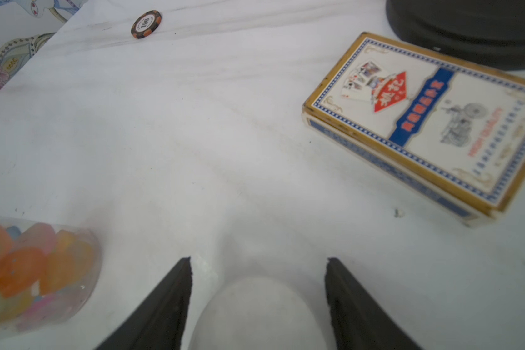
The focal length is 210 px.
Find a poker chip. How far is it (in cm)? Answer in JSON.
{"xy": [146, 24], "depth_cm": 24.8}
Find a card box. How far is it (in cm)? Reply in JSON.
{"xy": [436, 128], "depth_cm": 9.3}
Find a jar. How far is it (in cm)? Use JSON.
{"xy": [30, 267], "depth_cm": 10.9}
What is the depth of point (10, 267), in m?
0.10
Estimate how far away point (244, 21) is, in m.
0.20
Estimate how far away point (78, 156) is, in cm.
19.1
